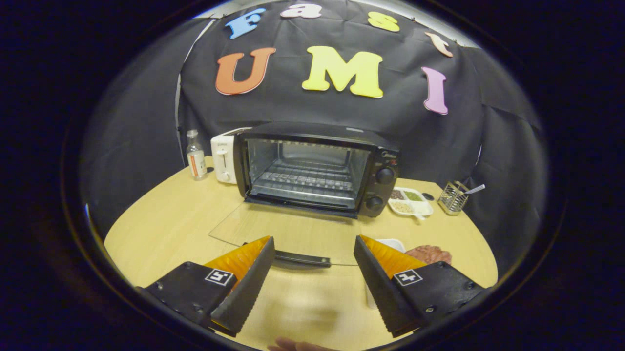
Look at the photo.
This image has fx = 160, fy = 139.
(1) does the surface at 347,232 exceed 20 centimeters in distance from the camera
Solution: Yes
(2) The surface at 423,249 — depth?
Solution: 18.2 centimeters
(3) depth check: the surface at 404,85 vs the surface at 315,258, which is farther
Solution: The surface at 404,85
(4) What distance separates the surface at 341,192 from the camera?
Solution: 39.0 centimeters
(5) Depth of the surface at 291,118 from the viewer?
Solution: 63.3 centimeters
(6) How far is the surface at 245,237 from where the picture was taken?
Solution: 27.8 centimeters
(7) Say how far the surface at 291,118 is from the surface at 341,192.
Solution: 45.1 centimeters
